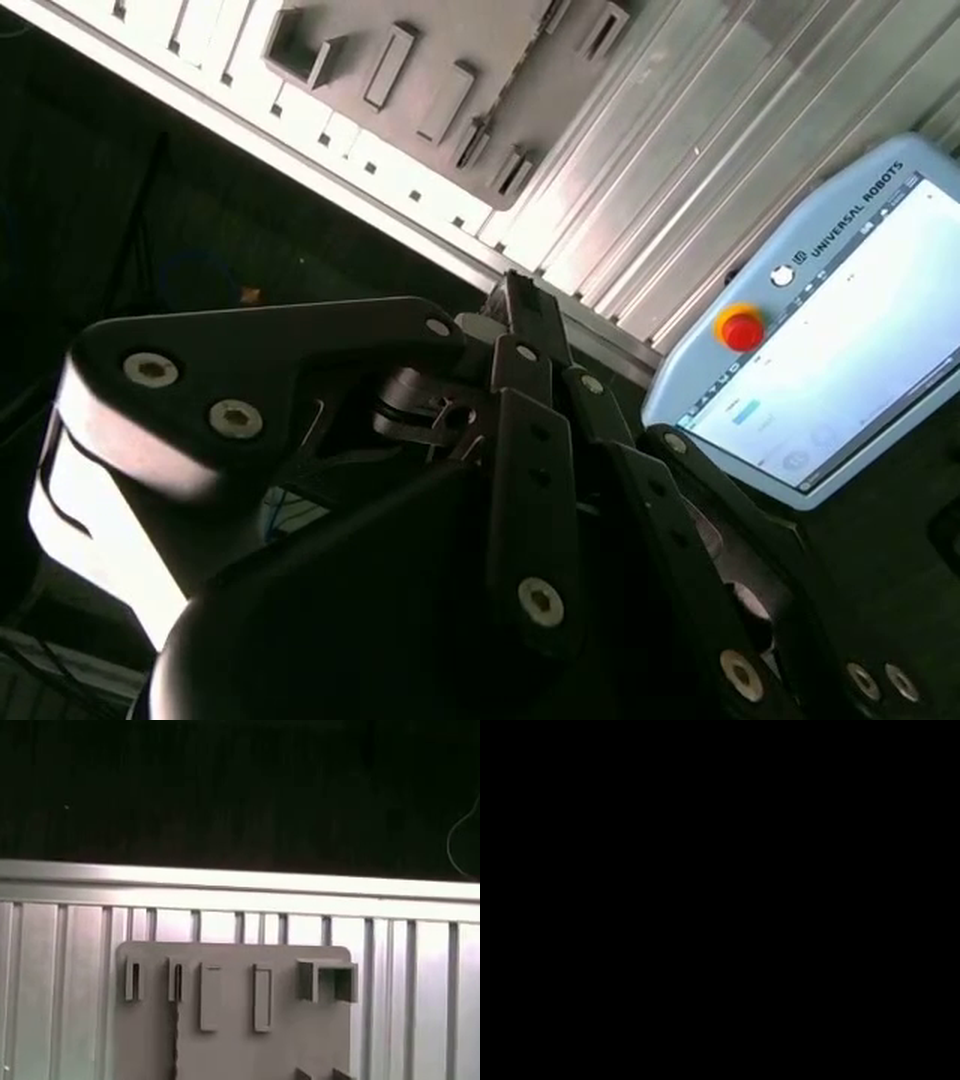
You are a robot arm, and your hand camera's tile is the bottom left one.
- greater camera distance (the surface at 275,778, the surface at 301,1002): the surface at 275,778
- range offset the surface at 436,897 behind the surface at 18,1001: 79 mm
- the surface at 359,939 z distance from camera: 512 mm
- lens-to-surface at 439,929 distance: 528 mm
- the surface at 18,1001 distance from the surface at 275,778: 1054 mm
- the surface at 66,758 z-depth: 1306 mm
